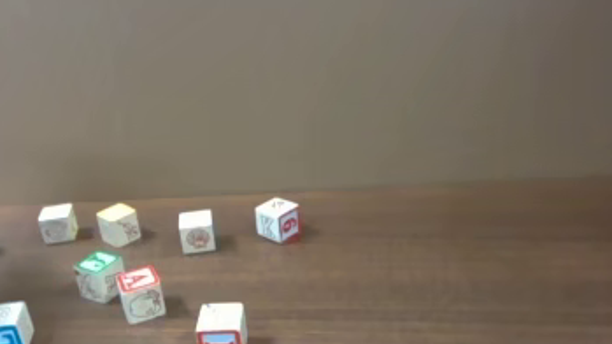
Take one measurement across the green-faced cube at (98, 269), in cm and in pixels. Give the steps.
Real size ≈ 4.0 cm
Edges: (92, 298), (103, 251)
Size in pixels = √((103 − 92)² + (298 − 251)²) = 48 px
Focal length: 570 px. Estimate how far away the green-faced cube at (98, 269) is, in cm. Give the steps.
Depth = focal length × real size ÷ size in pixels = 570 × 4.0 ÷ 48 = 47.5 cm
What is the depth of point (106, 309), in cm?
46.0
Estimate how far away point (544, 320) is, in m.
0.390
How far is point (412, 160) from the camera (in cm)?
60.2
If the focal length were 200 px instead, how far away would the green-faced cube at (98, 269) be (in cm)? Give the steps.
Depth = focal length × real size ÷ size in pixels = 200 × 4.0 ÷ 48 = 16.7 cm
